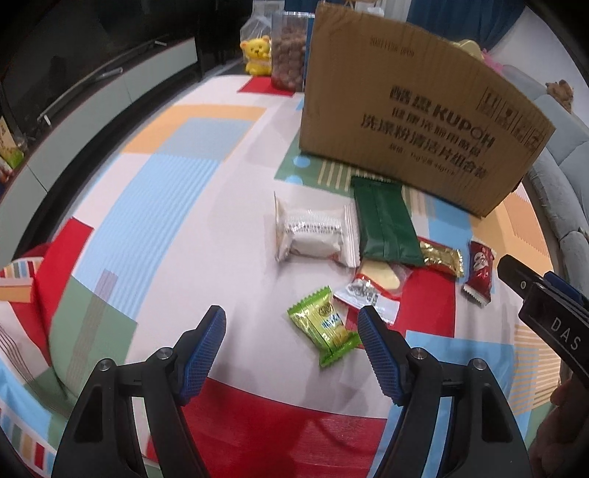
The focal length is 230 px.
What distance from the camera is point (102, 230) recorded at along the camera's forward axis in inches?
6.62

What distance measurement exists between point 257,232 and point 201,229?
0.154 ft

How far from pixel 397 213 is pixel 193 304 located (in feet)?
0.57

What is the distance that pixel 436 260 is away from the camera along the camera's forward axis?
160mm

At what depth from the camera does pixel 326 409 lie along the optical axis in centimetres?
11.7

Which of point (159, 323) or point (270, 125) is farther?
point (270, 125)

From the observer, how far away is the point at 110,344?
122mm

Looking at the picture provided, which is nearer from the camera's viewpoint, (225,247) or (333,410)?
(333,410)

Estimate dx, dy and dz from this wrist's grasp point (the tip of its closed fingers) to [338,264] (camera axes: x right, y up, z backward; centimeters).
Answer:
(3.5, 2.5, -3.4)

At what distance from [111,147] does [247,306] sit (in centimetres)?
134.0

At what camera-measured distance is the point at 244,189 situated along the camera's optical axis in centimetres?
19.5

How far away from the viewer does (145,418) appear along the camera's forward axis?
3.97 inches

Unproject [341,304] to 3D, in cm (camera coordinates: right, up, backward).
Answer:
(3.4, -3.7, -15.0)

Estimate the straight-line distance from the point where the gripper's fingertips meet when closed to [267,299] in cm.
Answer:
2.6

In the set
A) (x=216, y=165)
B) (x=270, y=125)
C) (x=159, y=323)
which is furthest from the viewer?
(x=270, y=125)

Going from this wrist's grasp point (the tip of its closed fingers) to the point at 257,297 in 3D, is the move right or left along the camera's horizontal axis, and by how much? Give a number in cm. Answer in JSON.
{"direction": "left", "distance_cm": 2.3}

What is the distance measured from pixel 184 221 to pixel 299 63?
0.29 meters

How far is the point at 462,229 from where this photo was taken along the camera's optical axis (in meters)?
0.19

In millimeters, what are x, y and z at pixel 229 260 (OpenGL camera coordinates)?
(-46, -8, -162)

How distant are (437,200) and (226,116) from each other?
0.28 m

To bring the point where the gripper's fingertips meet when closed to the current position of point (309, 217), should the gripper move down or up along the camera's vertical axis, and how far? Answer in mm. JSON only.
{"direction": "up", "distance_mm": 57}

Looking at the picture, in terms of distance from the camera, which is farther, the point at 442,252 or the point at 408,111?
the point at 442,252

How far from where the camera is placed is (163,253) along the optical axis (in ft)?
0.53

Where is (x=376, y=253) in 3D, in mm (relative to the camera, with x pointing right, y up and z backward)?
(60, -2, -153)

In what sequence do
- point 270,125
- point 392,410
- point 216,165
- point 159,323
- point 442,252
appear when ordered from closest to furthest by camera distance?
point 392,410 < point 159,323 < point 442,252 < point 216,165 < point 270,125

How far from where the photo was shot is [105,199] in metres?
0.19

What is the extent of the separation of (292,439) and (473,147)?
267 mm
